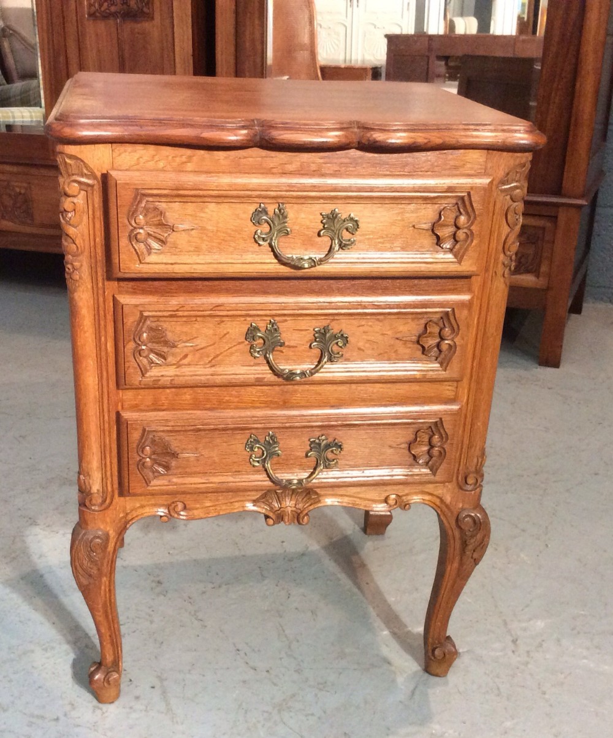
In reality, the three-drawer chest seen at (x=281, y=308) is 0.48 m wide.
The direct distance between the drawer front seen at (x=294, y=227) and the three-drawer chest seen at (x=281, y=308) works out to 0.09 m.
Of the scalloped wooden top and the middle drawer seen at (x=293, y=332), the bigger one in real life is the scalloped wooden top.
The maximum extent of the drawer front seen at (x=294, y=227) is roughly 0.40 m.
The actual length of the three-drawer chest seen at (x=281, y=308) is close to 0.71 m.
